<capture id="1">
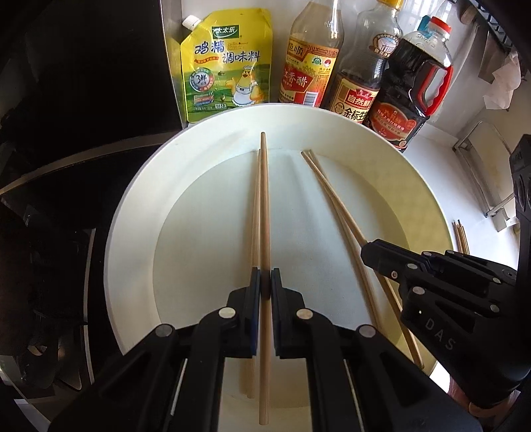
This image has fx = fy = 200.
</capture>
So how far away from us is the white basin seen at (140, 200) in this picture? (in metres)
0.133 m
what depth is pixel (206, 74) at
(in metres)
0.210 m
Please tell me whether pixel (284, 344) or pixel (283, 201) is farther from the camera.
Pixel (283, 201)
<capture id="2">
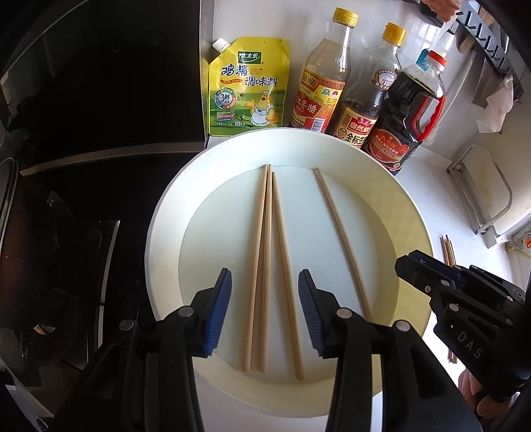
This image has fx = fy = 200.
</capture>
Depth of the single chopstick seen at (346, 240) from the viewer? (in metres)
0.222 m
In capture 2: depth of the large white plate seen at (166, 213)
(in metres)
0.161 m
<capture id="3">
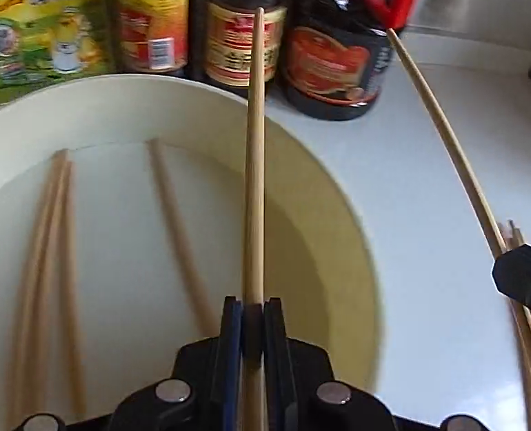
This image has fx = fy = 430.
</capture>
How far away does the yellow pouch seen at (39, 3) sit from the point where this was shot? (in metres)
0.289 m
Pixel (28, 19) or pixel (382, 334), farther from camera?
Pixel (28, 19)
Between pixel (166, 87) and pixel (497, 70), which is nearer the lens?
Pixel (166, 87)
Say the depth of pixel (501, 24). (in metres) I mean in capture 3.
0.417 m
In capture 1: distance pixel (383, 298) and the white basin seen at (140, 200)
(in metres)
0.227 m
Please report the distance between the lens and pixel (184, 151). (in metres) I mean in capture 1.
0.158 m
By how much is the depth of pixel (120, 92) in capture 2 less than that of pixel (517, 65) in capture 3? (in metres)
0.283 m
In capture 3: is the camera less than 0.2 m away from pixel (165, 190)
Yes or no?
No
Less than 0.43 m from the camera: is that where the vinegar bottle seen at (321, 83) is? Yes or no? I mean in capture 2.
Yes
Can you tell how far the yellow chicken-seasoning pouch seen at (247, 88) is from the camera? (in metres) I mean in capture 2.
0.266 m
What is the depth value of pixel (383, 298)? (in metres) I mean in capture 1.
0.160 m
